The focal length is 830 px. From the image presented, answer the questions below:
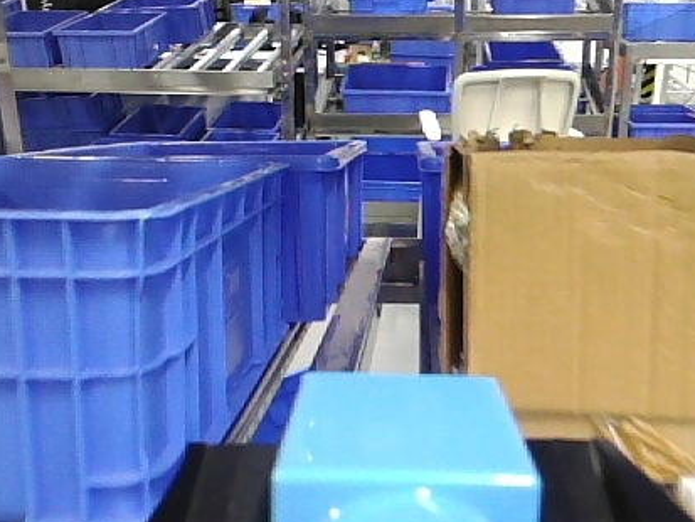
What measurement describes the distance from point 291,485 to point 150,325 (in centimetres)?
34.0

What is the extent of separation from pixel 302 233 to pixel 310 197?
3.5 centimetres

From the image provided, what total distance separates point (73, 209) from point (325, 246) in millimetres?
240

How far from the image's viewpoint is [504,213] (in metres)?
0.473

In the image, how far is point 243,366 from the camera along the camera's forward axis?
0.631 metres

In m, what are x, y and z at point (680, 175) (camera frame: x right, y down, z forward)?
(0.183, -0.047, 0.450)

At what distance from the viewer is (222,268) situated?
0.550 meters

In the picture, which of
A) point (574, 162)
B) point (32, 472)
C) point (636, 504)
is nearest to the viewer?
point (636, 504)

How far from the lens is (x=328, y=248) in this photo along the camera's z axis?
33.41 inches

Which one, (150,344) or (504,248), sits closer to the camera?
(150,344)

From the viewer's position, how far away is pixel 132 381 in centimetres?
41.1

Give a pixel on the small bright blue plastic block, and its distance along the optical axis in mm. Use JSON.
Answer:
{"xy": [403, 465], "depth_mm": 93}

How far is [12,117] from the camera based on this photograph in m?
1.014

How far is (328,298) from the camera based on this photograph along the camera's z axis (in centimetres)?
87.0

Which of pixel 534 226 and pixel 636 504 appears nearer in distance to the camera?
pixel 636 504

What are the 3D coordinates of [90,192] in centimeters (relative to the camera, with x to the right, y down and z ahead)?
(-24.2, -6.4, 80.5)

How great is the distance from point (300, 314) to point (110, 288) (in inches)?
17.49

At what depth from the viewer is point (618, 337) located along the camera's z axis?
0.470 meters
